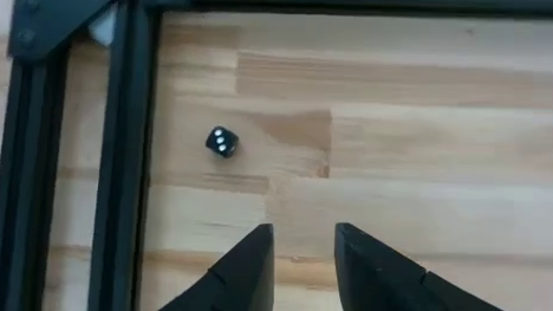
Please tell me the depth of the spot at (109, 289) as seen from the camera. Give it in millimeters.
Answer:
191 mm
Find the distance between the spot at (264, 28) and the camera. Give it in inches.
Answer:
9.0 in
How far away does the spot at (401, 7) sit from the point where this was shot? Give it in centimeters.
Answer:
22.2 cm
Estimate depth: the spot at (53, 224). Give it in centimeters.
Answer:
21.4 cm
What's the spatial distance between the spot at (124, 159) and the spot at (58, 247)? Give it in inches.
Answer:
2.7 in
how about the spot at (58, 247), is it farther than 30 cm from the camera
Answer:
no
